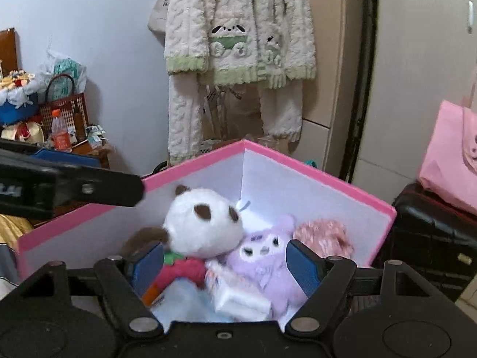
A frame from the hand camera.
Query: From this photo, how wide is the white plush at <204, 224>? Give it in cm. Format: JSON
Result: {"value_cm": 8.2}
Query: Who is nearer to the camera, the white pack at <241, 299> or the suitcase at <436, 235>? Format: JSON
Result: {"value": "white pack"}
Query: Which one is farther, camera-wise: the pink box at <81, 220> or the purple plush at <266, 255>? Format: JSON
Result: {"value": "purple plush"}
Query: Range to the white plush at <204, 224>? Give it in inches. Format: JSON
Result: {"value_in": 10.1}
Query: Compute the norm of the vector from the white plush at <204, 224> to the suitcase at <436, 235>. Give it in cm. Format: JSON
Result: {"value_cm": 68.2}
